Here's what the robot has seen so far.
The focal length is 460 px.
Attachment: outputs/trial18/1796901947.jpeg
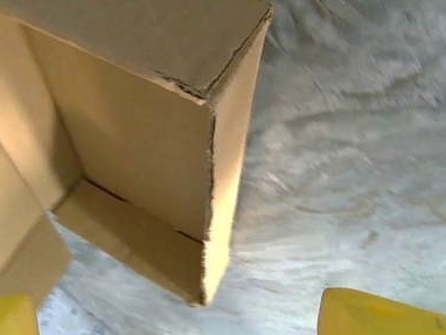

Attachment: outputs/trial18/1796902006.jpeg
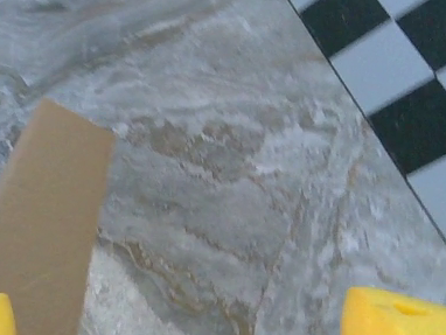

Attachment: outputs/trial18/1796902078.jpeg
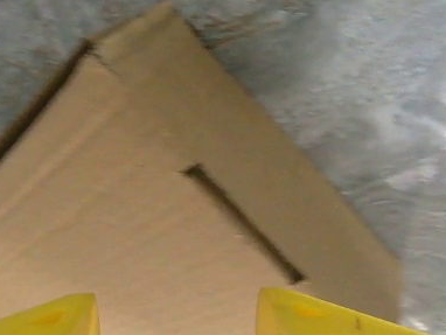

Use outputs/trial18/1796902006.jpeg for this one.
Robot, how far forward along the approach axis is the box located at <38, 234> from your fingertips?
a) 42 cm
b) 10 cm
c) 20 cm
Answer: b)
